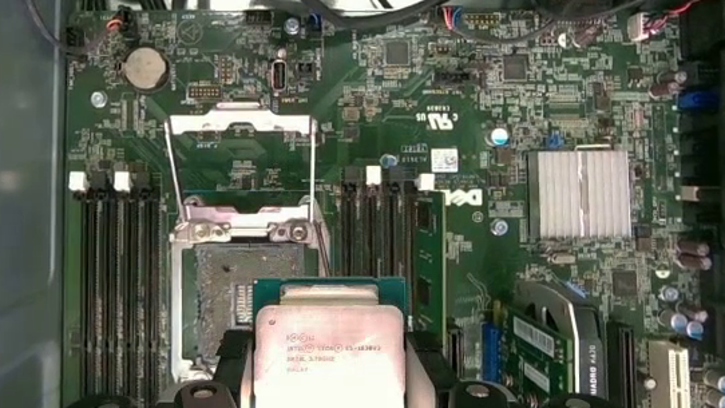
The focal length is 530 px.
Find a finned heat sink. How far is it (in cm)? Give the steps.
Pixel: (578, 194)
Edges: (529, 195), (631, 192)
Size in the image = √((631 − 529)² + (195 − 192)²) = 102 px
True size ≈ 4.6 cm
Depth = focal length × true size / size in the image = 530 × 4.6 / 102 = 23.9 cm
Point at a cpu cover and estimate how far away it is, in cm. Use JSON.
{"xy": [241, 123], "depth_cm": 25.8}
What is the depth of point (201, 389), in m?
0.110
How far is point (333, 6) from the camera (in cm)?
27.6
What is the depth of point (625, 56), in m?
0.262
